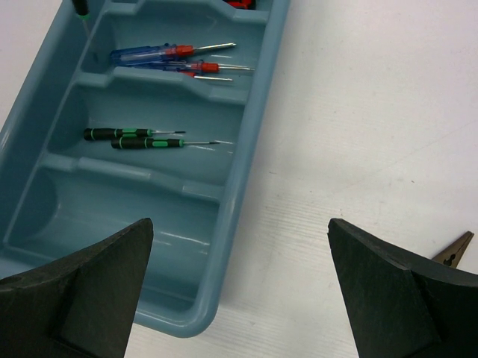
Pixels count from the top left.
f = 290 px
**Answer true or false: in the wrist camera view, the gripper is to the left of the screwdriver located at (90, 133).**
false

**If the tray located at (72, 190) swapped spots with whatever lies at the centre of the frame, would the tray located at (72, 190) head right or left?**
right

